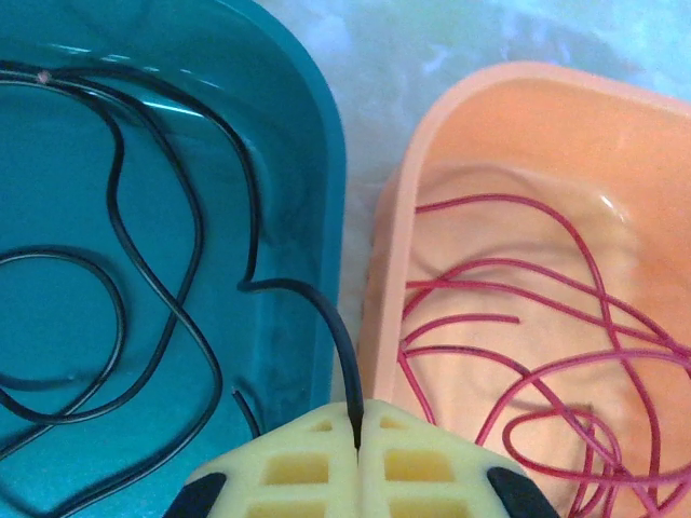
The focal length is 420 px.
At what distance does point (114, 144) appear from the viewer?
159 mm

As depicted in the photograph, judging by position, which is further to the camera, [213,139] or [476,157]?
[476,157]

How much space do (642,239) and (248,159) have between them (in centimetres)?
19.5

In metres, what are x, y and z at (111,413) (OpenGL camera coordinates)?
(-0.090, -0.058, -0.158)

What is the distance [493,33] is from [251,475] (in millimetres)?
222

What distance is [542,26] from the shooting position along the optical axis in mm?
214

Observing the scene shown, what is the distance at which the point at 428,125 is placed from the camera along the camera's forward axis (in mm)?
126

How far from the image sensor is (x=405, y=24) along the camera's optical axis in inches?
7.70

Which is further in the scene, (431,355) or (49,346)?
(431,355)

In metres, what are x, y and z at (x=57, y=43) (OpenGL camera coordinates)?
(-0.094, 0.070, -0.134)

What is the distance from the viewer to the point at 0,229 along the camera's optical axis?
15.0cm

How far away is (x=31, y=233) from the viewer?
0.499 ft

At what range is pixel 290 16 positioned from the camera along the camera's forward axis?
0.600 ft

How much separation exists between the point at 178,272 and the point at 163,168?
0.041m

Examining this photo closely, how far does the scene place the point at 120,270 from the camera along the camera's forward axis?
15.9 centimetres

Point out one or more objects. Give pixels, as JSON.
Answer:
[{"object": "black cable", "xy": [347, 373]}]

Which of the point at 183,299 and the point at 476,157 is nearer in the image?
the point at 183,299

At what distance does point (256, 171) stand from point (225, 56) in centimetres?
4.7
